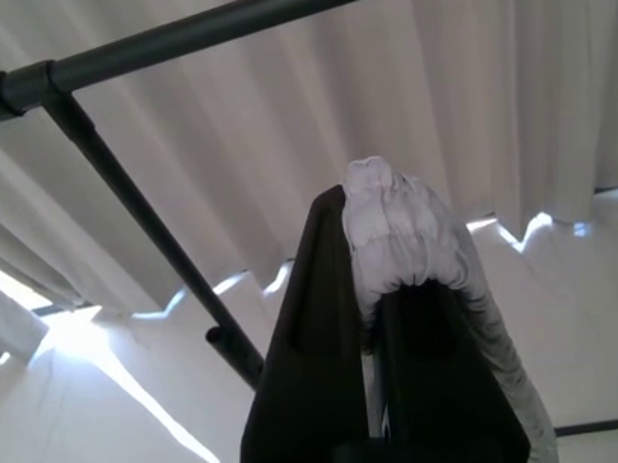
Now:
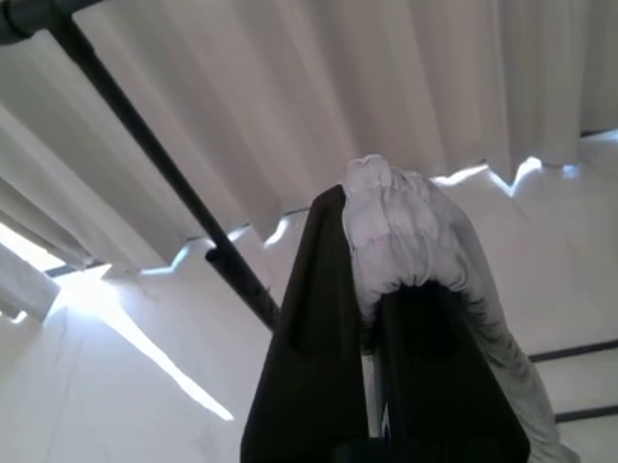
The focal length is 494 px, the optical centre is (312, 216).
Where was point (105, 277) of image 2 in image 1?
[95, 319]
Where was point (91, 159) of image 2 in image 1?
[87, 201]
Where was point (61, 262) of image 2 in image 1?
[49, 302]
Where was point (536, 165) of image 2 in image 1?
[547, 221]
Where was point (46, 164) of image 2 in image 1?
[39, 204]
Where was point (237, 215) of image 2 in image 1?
[234, 261]
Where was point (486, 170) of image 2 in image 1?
[495, 223]
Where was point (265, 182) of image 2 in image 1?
[267, 228]
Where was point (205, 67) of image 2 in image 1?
[209, 113]
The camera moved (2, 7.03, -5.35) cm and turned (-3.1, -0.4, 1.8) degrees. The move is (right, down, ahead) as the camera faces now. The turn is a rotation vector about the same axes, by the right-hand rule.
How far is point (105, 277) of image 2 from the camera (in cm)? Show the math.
In image 1: (95, 319)
Lens distortion: small
With the camera's turn undone = (95, 319) rotated by (3.1, 0.4, -1.8) degrees = (104, 298)
Shift in y = 298 − 277 = 21 px
Pixels from centre = 298 − 216 = 82 px
Depth = (focal length × move down − pixels from centre × move ahead) ÷ shift = (494 × 7.03 − 82 × (-5.35)) ÷ 21 = (3472.82 − (-438.7)) ÷ 21 = 3911.52 ÷ 21 = 186.3 cm
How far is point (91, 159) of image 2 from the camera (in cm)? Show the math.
In image 1: (87, 201)
Lens distortion: small
With the camera's turn undone = (87, 201) rotated by (3.1, 0.4, -1.8) degrees = (90, 181)
Shift in y = 181 − 159 = 22 px
Pixels from centre = 181 − 216 = -35 px
Depth = (focal length × move down − pixels from centre × move ahead) ÷ shift = (494 × 7.03 − (-35) × (-5.35)) ÷ 22 = (3472.82 − 187.25) ÷ 22 = 3285.57 ÷ 22 = 149.3 cm
